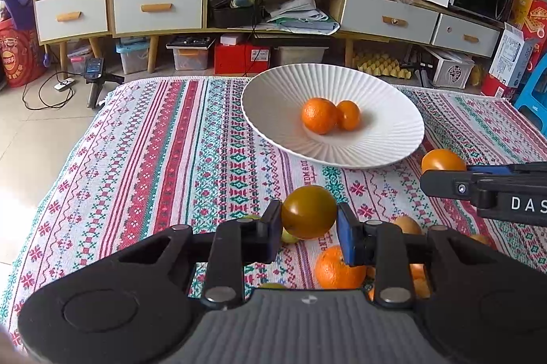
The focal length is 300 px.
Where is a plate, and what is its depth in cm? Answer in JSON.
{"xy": [270, 103], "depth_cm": 29.2}
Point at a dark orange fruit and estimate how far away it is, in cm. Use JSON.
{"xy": [309, 210], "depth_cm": 12.4}
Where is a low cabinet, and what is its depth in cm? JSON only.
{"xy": [158, 7], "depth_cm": 76.6}
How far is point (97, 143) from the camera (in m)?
0.239
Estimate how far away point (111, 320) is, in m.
0.042
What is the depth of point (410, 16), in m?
0.993
